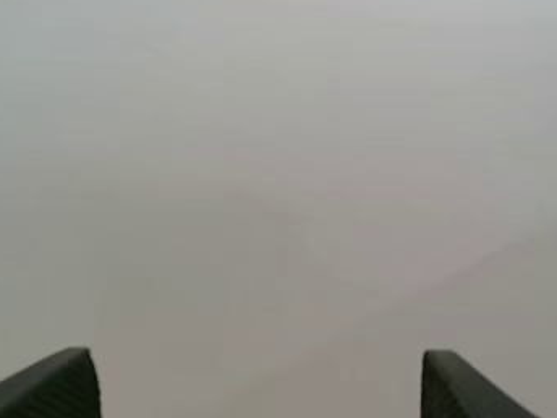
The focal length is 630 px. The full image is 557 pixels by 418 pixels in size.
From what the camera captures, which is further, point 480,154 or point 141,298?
point 141,298

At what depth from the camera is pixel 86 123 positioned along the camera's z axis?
49.6cm

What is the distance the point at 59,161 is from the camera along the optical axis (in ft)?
1.659

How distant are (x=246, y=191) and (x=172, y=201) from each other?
0.196 ft

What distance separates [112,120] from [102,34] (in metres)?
0.064

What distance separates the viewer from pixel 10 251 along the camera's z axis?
53.1cm

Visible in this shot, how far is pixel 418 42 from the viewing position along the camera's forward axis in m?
0.455

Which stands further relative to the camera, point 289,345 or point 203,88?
point 289,345

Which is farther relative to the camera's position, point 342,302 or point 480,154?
point 342,302

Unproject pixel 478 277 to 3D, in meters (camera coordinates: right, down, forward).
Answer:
(0.160, 0.055, 0.490)

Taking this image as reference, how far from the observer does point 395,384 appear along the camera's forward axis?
0.521 meters

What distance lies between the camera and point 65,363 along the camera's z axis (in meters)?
0.108

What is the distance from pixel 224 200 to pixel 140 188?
0.219 feet

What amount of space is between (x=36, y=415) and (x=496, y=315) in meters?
0.454

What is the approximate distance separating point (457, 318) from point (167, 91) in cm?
29.0

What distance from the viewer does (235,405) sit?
0.544 metres

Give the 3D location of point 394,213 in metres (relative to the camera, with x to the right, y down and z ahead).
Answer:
(0.091, 0.003, 0.484)

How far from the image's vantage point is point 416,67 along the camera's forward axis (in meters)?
0.459

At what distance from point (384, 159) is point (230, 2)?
16.4 cm

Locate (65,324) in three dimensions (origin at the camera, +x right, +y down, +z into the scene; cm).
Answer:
(-17.8, 9.7, 54.3)

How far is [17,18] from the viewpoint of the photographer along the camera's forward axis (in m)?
0.488
